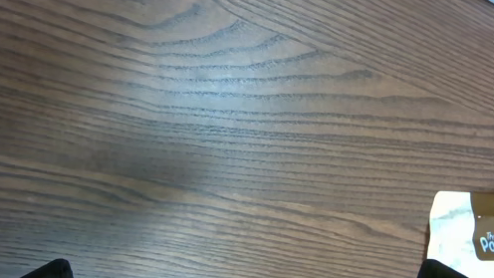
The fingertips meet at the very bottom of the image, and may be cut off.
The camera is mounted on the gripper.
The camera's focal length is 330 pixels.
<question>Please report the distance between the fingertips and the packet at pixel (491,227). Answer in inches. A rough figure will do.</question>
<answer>The gap is 13 in.</answer>
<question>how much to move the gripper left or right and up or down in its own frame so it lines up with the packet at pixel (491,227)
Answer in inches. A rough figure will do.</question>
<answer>You'd move 10 in to the right and 5 in down.</answer>
